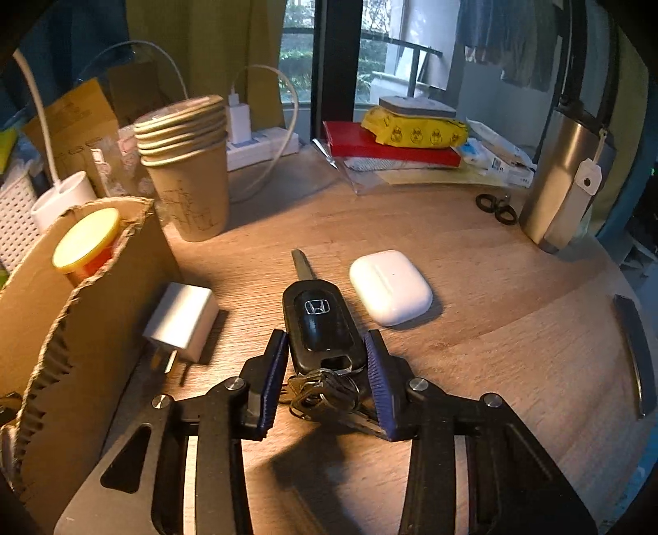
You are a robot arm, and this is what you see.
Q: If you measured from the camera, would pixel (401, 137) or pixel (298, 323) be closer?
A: pixel (298, 323)
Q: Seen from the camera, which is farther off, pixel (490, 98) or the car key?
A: pixel (490, 98)
